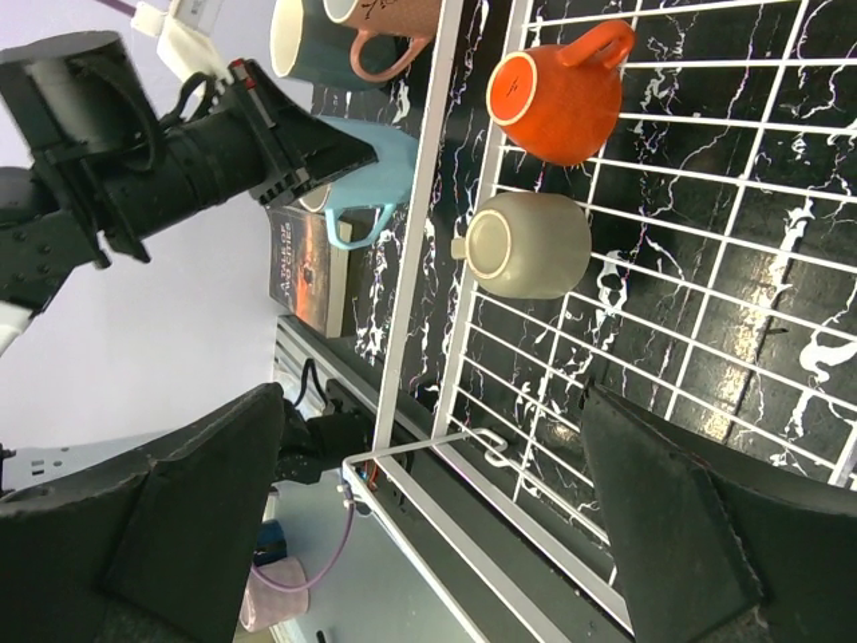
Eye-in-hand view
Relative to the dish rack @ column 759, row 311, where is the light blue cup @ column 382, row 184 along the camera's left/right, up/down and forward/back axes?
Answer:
22 cm left / 12 cm up / 20 cm forward
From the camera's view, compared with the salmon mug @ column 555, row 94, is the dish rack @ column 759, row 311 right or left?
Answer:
right
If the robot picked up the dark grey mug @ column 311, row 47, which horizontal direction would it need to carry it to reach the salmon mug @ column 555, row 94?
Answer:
right
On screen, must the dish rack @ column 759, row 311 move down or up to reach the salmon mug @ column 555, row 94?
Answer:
up
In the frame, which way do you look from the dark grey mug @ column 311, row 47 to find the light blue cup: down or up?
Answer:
down
